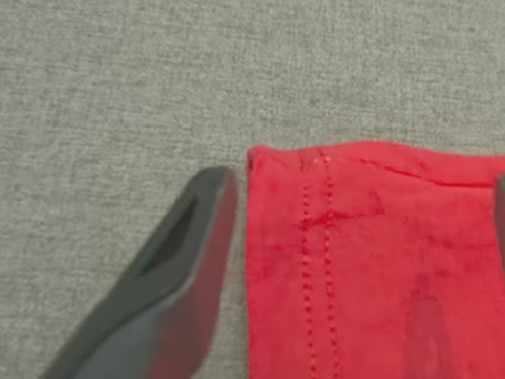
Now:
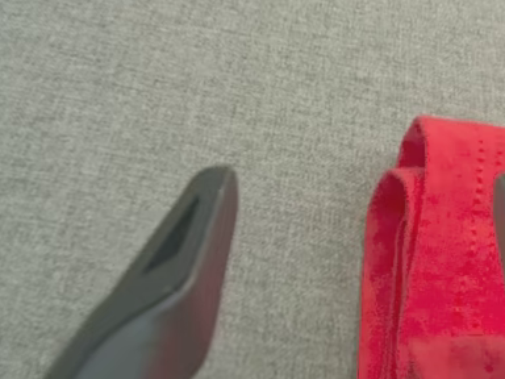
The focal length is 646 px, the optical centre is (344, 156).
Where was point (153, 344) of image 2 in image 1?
on the gripper
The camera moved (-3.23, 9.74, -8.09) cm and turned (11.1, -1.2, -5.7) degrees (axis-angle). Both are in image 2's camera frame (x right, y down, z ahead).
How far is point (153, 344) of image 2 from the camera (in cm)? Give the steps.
Match in image 1: it moves with the camera, so can't triangulate
Depth ≈ 7.4 cm
